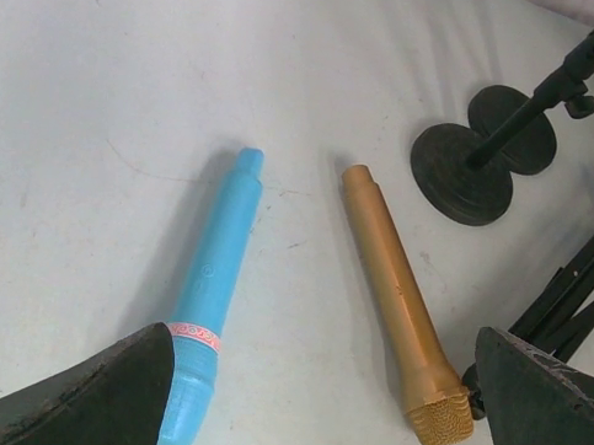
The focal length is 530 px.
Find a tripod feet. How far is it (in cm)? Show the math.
Location: (467, 193)
Edges: (423, 131), (498, 217)
Apparent size = √((498 − 423)² + (217 − 131)²) = 114 px
True size ≈ 10.9 cm
Depth = focal length × true size / apparent size = 530 × 10.9 / 114 = 50.7 cm
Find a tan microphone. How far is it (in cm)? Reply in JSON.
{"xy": [434, 392], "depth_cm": 36.6}
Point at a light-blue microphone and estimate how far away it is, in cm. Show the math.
Location: (196, 325)
Edges: (182, 293), (229, 304)
Apparent size = √((229 − 182)² + (304 − 293)²) = 48 px
True size ≈ 3.0 cm
Depth = focal length × true size / apparent size = 530 × 3.0 / 48 = 33.1 cm
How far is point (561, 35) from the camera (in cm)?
73.0
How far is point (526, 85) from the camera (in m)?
0.645
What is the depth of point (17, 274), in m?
0.330
